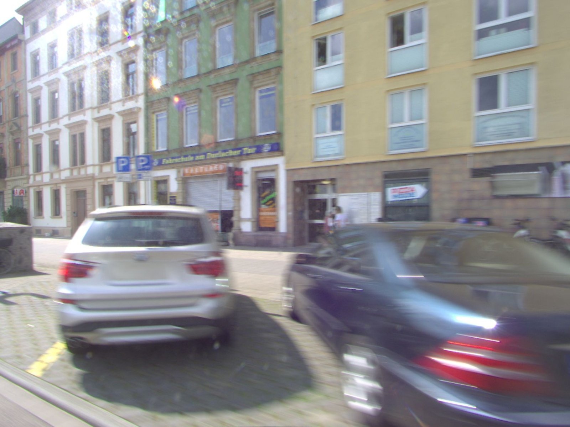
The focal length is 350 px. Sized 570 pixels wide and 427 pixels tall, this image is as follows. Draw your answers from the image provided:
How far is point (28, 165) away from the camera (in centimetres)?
2691

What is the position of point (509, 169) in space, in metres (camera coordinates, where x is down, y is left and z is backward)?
(-1.31, -6.98, -11.28)

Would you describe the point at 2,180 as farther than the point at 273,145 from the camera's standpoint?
Yes

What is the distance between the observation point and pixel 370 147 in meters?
13.3

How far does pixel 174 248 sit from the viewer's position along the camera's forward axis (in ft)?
11.1

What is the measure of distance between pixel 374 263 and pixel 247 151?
1419 centimetres

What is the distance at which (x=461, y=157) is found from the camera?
1198 cm

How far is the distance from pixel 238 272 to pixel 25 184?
26.4 meters

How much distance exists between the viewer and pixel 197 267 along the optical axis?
3.48 m

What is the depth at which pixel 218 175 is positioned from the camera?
1750 cm

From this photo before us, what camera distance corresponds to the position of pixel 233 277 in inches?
355

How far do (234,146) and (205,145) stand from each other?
179 centimetres

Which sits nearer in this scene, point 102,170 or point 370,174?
point 370,174

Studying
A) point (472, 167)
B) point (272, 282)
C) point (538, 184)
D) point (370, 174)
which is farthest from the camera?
point (370, 174)

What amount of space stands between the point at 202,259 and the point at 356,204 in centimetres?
1083

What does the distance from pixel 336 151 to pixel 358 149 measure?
102cm

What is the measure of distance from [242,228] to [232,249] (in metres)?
2.03

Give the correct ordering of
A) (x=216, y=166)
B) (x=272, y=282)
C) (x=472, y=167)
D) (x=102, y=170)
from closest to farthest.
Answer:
(x=272, y=282) → (x=472, y=167) → (x=216, y=166) → (x=102, y=170)

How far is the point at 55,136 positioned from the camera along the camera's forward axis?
2501cm

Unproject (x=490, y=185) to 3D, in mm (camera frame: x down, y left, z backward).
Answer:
(-855, -6576, -11568)

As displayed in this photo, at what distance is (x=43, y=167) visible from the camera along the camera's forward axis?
25.9m

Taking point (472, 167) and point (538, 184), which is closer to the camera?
point (538, 184)

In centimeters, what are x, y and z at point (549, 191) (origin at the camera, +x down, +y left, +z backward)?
(-63, -784, -1082)
